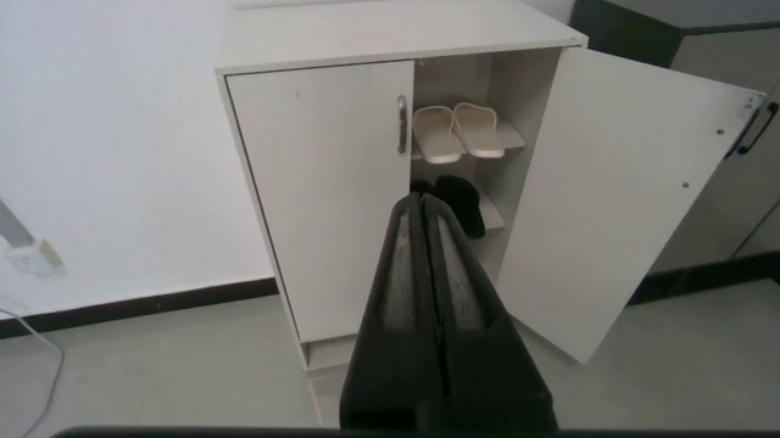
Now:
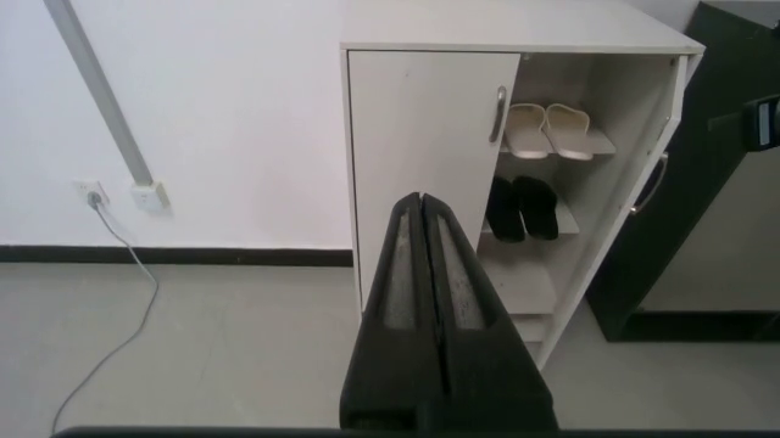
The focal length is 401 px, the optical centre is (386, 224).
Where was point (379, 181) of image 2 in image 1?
[290, 209]
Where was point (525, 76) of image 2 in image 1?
[427, 77]
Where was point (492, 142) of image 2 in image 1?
[402, 153]
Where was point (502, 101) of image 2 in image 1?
[404, 110]
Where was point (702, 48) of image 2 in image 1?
[586, 38]
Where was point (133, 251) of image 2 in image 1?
[24, 321]
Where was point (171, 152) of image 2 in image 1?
[50, 204]
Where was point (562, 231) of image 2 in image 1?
[488, 227]
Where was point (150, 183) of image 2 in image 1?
[30, 242]
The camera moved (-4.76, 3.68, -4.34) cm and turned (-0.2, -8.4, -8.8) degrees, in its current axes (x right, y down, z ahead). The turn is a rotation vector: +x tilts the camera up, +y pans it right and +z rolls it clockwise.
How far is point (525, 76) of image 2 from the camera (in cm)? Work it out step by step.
In image 1: (427, 77)
Lens distortion: small
Corrected for the turn = (427, 77) rotated by (0.2, 8.4, 8.8) degrees = (511, 84)
Parallax in x = 511 - 525 = -14 px
Pixels from centre = 511 - 386 = 125 px
Depth = (focal length * move right - pixels from centre * move ahead) / parallax = (401 * (-4.76) - 125 * (-4.34)) / (-14) = (-1908.76 - (-542.5)) / (-14) = -1366.26 / (-14) = 97.6 cm
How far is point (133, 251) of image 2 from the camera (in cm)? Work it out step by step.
In image 1: (24, 321)
Lens distortion: small
Corrected for the turn = (24, 321) rotated by (0.2, 8.4, 8.8) degrees = (110, 263)
Parallax in x = 110 - 133 = -23 px
Pixels from centre = 110 - 386 = -276 px
Depth = (focal length * move right - pixels from centre * move ahead) / parallax = (401 * (-4.76) - (-276) * (-4.34)) / (-23) = (-1908.76 - 1197.84) / (-23) = -3106.6 / (-23) = 135.1 cm
